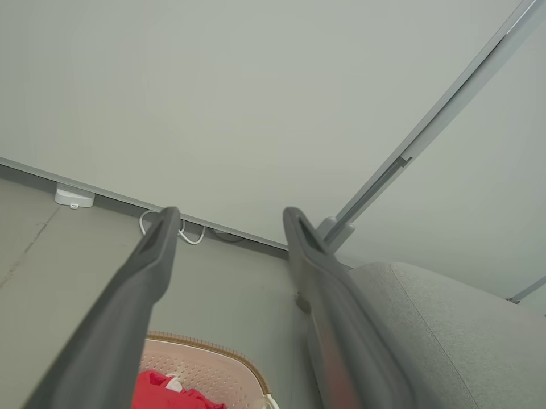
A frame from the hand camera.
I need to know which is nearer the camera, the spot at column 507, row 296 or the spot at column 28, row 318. The spot at column 28, row 318
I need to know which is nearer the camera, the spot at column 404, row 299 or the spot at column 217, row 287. The spot at column 404, row 299
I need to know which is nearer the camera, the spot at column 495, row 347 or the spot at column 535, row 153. The spot at column 495, row 347
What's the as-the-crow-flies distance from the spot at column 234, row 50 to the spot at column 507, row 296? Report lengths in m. 1.689 metres
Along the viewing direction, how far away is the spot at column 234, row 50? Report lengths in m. 0.549 metres
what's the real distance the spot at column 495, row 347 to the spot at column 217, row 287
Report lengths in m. 0.582 metres
